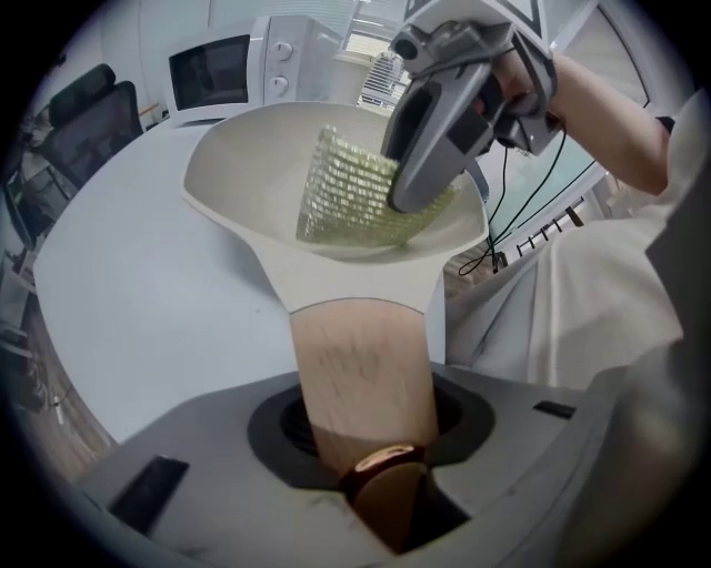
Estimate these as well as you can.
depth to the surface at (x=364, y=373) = 5.6cm
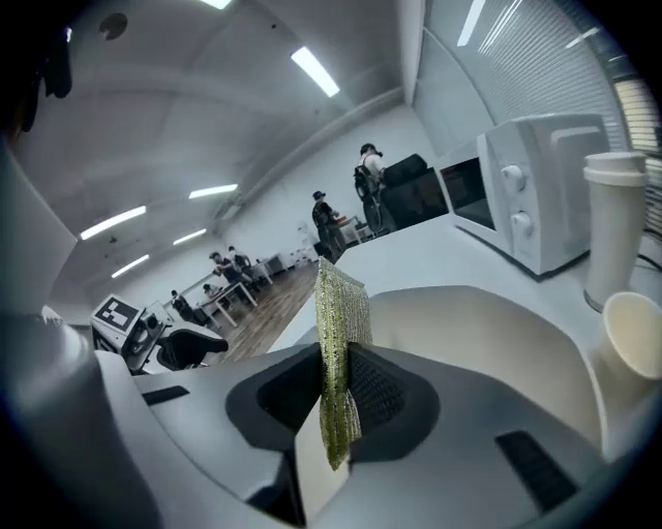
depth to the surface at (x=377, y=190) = 173.0cm
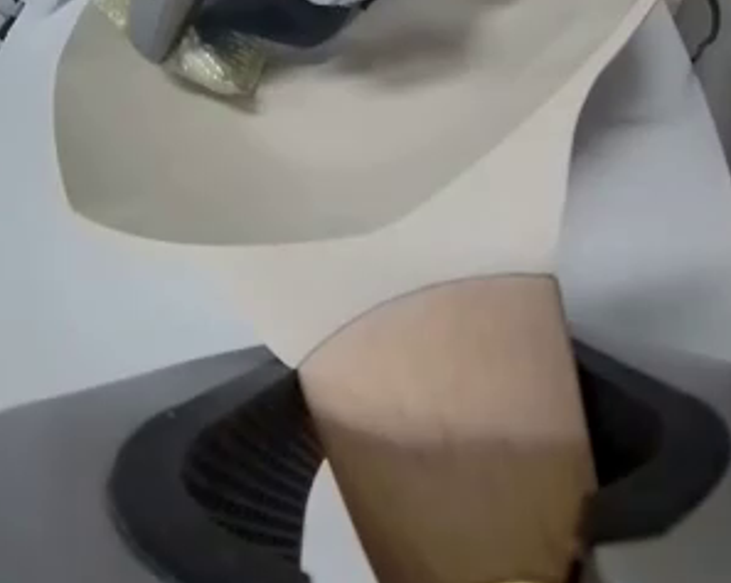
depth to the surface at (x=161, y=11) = 13.3cm
